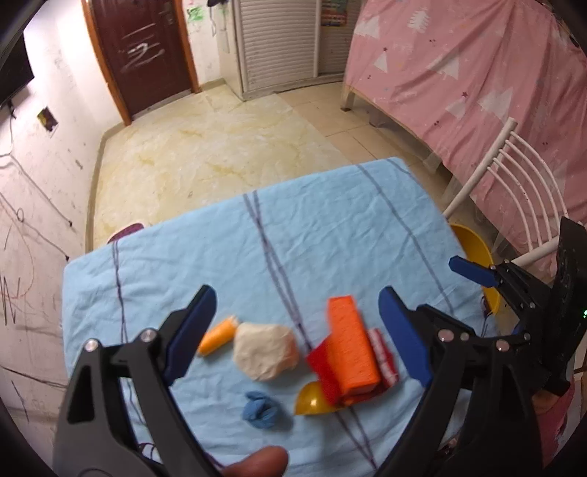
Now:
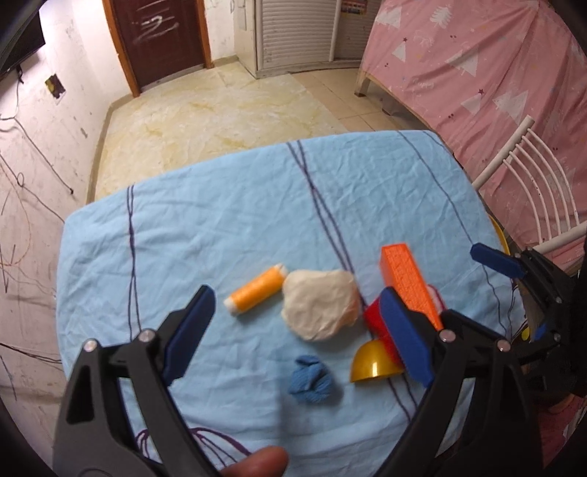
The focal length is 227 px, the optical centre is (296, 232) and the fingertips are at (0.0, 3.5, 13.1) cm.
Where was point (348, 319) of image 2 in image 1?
[286, 365]
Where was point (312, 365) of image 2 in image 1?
[257, 400]
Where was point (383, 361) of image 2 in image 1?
[321, 400]
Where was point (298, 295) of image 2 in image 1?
[242, 345]
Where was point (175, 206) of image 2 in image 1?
[151, 263]
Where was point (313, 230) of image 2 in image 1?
[264, 283]
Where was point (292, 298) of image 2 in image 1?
[238, 347]
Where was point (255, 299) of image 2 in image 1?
[214, 346]
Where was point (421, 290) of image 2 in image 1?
[362, 343]
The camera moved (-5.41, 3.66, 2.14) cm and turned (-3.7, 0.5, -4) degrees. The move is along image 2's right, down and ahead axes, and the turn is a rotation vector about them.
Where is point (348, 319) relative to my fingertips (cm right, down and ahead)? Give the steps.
In image 1: (286, 365)
Lens distortion: too large to triangulate
Depth ≈ 15.1 cm
Right of the camera ≈ 3.7 cm
Down from the camera ≈ 6.2 cm
Offset = (right, down, depth) − fingertips = (3.7, 6.2, 15.1) − (0.0, 3.5, 13.1) = (3.7, 2.7, 2.0) cm
Would the fingertips close on that exact spot? no
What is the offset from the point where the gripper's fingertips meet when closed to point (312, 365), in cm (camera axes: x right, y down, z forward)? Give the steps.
In image 1: (257, 400)
Lens distortion: too large to triangulate
Depth ≈ 13.5 cm
Right of the camera ≈ 1.1 cm
Down from the camera ≈ 9.1 cm
Offset = (right, down, depth) − fingertips = (1.1, 9.1, 13.5) − (0.0, 3.5, 13.1) = (1.1, 5.6, 0.4) cm
Would the fingertips close on that exact spot? no
